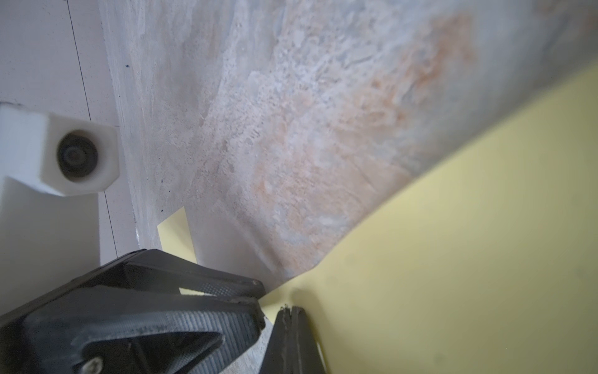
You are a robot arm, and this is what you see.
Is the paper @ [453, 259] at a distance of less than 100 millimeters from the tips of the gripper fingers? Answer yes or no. yes
